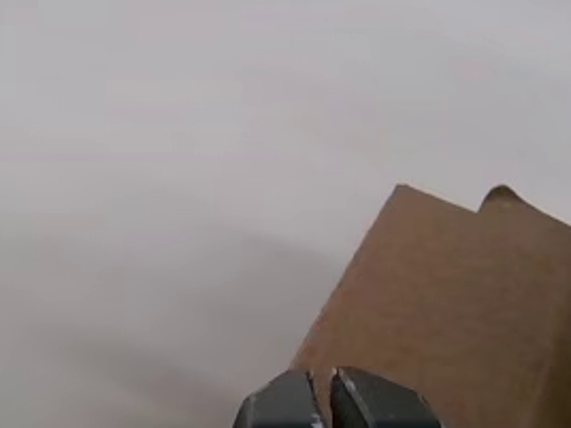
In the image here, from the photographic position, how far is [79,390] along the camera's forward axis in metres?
0.17

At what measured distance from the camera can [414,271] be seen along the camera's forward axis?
0.13 m

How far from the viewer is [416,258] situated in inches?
5.37

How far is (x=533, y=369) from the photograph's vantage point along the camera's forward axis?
121 millimetres

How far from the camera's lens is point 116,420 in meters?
0.16

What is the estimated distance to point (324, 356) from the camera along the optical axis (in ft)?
0.37

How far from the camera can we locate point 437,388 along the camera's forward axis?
113mm

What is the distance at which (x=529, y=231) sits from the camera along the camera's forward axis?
0.15 m
